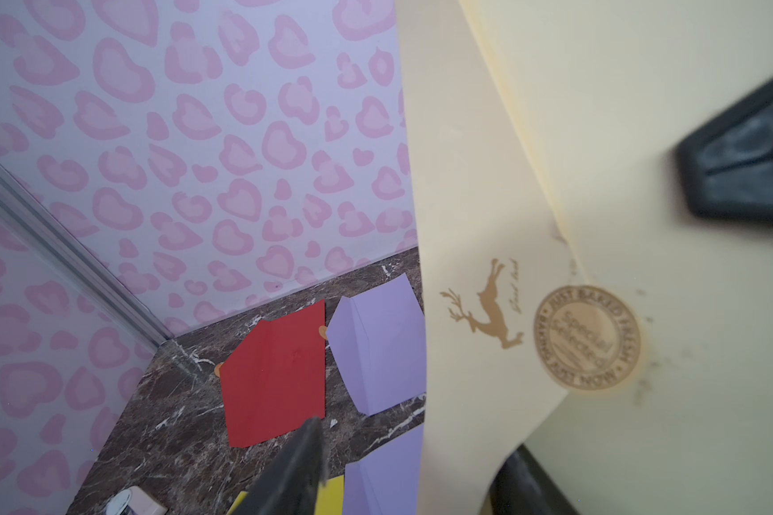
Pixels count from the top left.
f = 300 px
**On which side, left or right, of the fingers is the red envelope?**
left

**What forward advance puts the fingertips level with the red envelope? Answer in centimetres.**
roughly 27.9 cm

